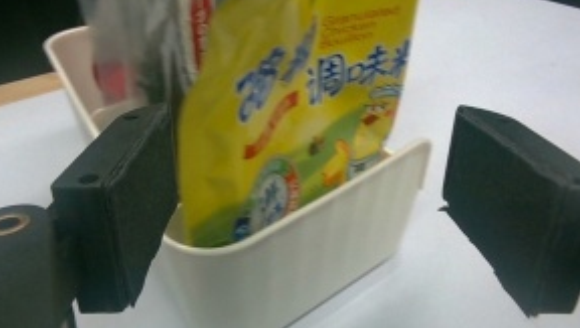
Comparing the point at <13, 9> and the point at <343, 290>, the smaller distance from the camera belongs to the point at <343, 290>.
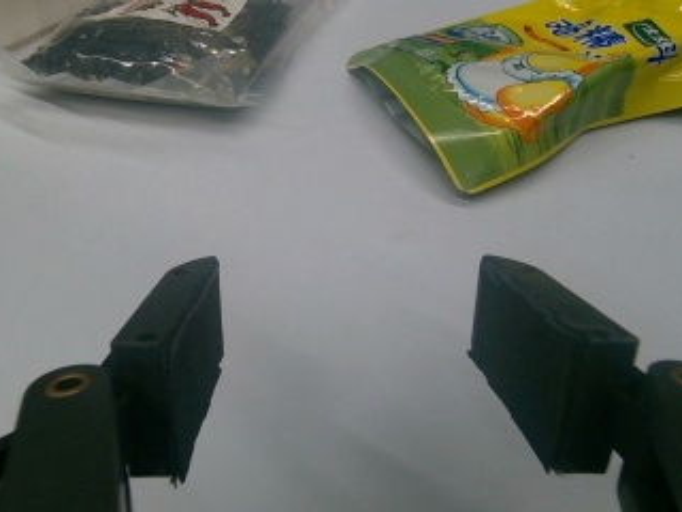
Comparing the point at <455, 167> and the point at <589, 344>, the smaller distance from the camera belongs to the point at <589, 344>.
